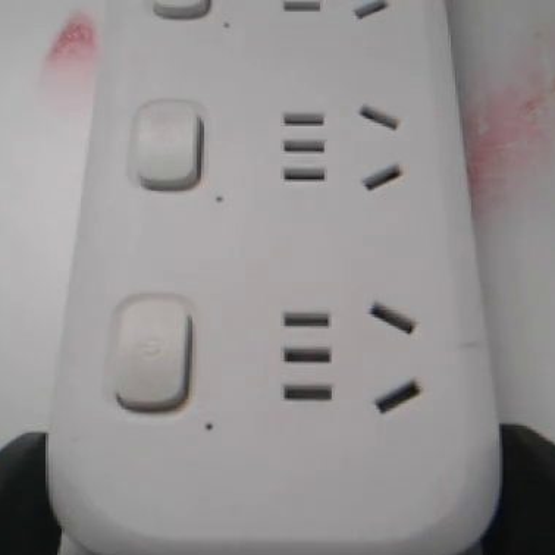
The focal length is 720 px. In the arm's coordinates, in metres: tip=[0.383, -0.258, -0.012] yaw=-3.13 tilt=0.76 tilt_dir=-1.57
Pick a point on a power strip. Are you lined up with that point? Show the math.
Power strip: at (284, 485)
Spot straight below the gripper: (276, 512)
Error right in the image ≈ 0.000 m
Error up in the image ≈ 0.001 m
Image right, in the arm's axes = (cos(yaw), sin(yaw)) = (cos(-3.13), sin(-3.13)) = (-1.000, -0.012)
Image up, in the arm's axes = (-sin(yaw), cos(yaw)) = (0.012, -1.000)
Move = error right * image right + error up * image up = 0.000 * (-1.000, -0.012) + 0.001 * (0.012, -1.000) = (0.000, -0.001) m
Target = tip + move = (0.383, -0.258) + (0.000, -0.001) = (0.383, -0.259) m
Length of the move = sqrt(0.000^2 + (-0.001)^2) = 0.001 m
Lined up (within 0.02 m)? 0.001 < 0.02, so yes
